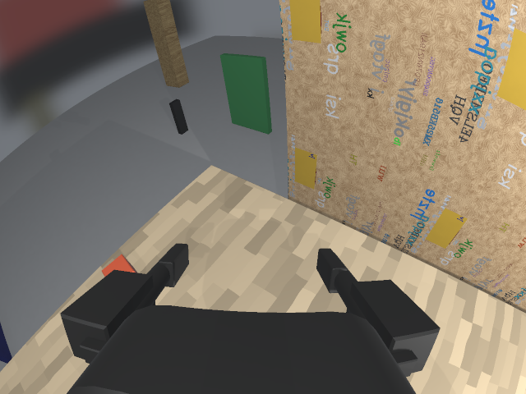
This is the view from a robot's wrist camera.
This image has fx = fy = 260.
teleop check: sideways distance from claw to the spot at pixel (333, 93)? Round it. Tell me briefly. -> 15 cm to the right, approximately.
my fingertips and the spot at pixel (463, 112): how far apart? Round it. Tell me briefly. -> My estimate: 42 cm.
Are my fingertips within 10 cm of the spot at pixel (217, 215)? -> nope
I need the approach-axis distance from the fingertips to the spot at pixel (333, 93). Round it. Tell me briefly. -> 33 cm or so.
